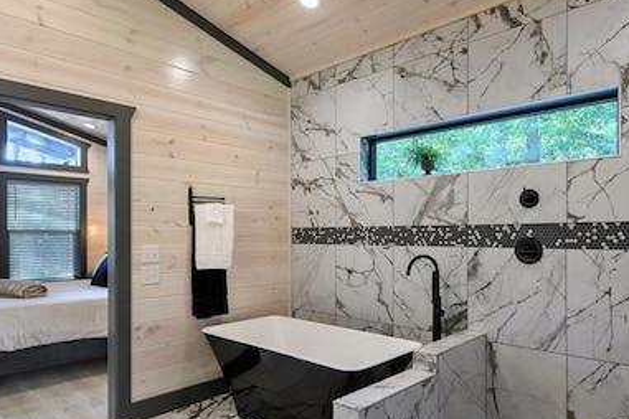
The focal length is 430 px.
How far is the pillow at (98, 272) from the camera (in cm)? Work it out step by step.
Edges: (105, 253), (104, 287)
Physical size ≈ 38.4 cm
Size in pixels = √((105 - 104)² + (287 - 253)²) = 34 px
Depth = focal length × physical size / size in pixels = 430 × 38.4 / 34 = 485.6 cm
